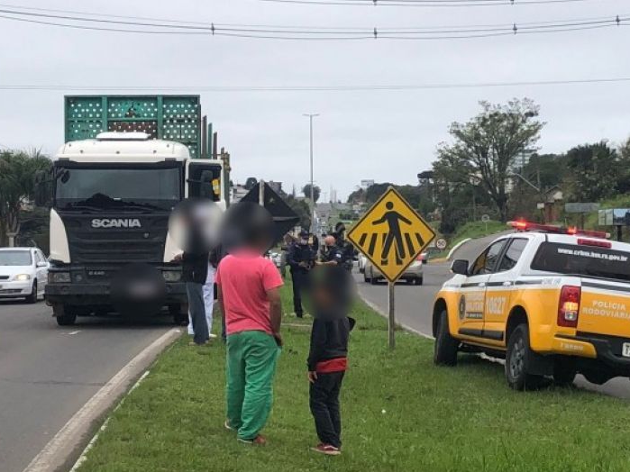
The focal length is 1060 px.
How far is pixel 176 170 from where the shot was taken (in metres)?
19.1

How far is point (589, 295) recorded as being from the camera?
10372 millimetres

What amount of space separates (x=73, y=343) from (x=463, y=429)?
886 centimetres

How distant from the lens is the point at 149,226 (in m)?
18.8

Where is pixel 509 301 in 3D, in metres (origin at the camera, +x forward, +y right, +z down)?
(11.71, 2.15, 0.72)

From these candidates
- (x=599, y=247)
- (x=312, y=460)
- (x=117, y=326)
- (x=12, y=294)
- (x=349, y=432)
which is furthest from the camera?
(x=12, y=294)

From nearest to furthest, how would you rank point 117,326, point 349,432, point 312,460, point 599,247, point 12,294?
point 312,460
point 349,432
point 599,247
point 117,326
point 12,294

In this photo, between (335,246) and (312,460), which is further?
(335,246)

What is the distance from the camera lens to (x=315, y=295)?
792cm

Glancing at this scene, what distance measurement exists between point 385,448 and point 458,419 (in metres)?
1.63

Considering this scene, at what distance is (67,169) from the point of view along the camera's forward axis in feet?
62.3

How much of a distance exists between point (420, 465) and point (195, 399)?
293cm

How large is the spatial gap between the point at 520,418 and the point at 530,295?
1763 mm

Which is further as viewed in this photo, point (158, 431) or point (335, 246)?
point (335, 246)

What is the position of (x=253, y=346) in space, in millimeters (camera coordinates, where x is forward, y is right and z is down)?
(7829, -450, 811)

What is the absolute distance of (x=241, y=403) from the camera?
8.23 m

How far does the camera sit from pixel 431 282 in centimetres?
4699

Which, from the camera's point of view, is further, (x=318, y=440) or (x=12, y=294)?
(x=12, y=294)

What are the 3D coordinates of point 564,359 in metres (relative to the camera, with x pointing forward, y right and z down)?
(10.90, 2.56, 1.27)

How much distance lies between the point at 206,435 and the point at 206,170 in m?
11.7

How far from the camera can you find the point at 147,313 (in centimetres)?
1933

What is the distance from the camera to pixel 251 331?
25.7ft

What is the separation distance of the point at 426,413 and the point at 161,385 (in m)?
2.63
